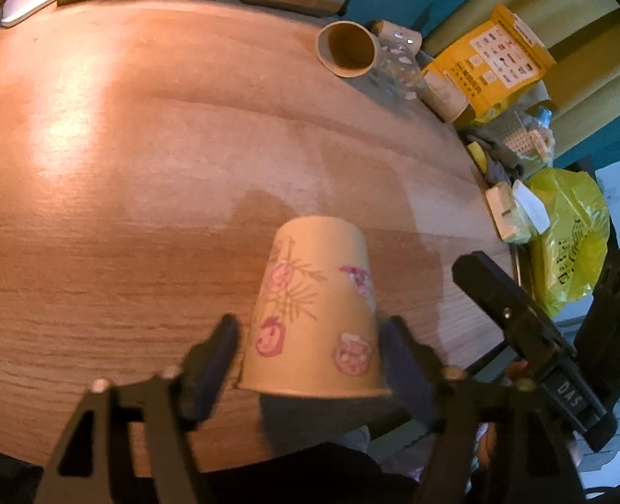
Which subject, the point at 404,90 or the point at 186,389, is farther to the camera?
the point at 404,90

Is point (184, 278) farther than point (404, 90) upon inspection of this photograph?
No

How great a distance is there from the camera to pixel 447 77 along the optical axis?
1.219 ft

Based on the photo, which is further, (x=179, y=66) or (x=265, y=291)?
(x=179, y=66)

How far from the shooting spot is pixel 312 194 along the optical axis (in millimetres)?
190

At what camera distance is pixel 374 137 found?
25.5cm

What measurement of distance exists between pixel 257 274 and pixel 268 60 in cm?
22.0

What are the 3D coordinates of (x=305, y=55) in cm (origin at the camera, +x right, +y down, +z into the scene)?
(-0.5, -23.2, 25.0)

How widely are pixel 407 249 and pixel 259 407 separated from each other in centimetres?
17.7

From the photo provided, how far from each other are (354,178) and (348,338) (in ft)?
0.523

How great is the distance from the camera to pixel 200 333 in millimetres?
127

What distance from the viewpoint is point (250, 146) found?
0.176m

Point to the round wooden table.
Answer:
(140,168)

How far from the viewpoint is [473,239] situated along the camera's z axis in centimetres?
30.6

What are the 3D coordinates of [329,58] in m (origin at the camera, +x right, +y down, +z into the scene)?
(0.025, -0.241, 0.263)

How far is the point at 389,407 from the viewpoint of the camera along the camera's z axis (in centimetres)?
17.2

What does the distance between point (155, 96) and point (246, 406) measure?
21.8 cm

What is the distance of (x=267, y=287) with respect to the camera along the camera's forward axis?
0.380 feet
